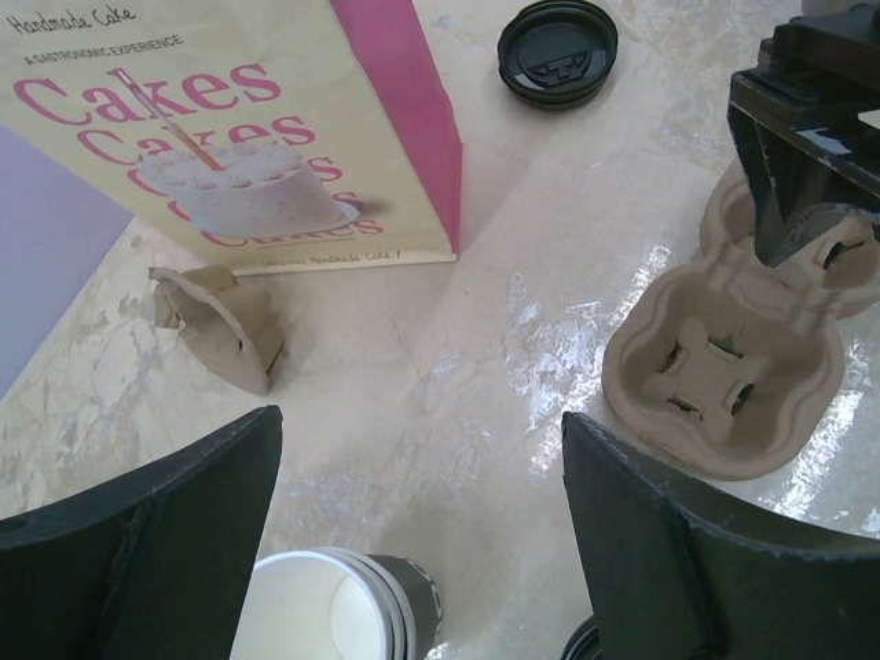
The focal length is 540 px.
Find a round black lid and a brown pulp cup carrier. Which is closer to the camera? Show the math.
Round black lid: pixel (557, 48), depth ≈ 42.9 cm
Brown pulp cup carrier: pixel (722, 370), depth ≈ 31.7 cm
Compare the depths: 31.7 < 42.9
Answer: brown pulp cup carrier
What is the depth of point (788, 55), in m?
0.182
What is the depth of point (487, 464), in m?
0.365
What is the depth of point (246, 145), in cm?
28.1
